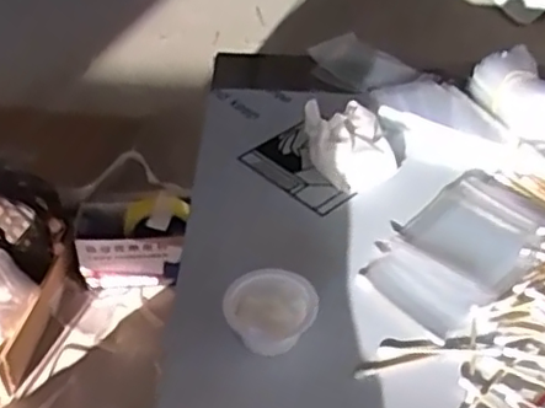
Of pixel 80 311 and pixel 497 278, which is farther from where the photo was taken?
pixel 80 311

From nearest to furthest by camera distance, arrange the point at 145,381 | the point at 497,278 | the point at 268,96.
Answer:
the point at 497,278
the point at 268,96
the point at 145,381

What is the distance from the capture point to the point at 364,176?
21.77 inches

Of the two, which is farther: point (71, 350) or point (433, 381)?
point (71, 350)

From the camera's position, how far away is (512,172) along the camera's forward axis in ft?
1.87

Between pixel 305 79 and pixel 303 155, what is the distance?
113 millimetres

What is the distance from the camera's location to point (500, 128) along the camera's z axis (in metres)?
0.59

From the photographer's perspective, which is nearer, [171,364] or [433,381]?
[433,381]

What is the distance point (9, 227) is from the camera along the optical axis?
987 mm

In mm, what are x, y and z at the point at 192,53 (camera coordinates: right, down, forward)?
(-165, -312, 1544)

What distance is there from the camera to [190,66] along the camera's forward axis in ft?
5.03

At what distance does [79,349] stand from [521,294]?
0.69m

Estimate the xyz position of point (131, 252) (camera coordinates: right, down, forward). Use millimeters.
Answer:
(-196, 67, 1037)

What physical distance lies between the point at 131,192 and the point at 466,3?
1.09 metres

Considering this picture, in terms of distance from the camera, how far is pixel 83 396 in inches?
37.21

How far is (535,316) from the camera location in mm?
459

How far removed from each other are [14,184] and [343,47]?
1.698 feet

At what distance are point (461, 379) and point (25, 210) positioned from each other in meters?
0.70

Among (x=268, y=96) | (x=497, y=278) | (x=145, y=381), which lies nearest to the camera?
(x=497, y=278)

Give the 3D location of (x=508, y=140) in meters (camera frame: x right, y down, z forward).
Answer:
(0.186, -0.050, 0.582)

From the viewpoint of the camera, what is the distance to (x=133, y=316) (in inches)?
41.13

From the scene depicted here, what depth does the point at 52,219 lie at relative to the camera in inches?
38.97

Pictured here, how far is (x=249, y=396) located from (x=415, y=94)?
0.917ft
